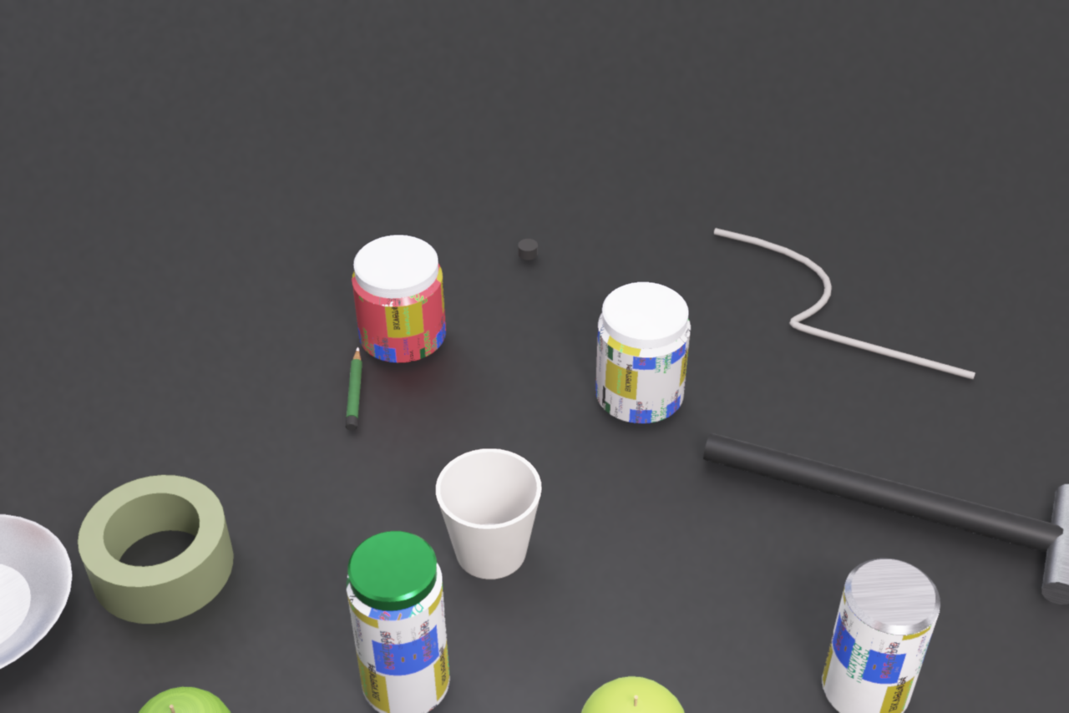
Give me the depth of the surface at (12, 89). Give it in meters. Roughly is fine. 1.7 meters
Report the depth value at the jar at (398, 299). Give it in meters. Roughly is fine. 1.3 meters
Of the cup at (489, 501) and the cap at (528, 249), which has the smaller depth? The cup
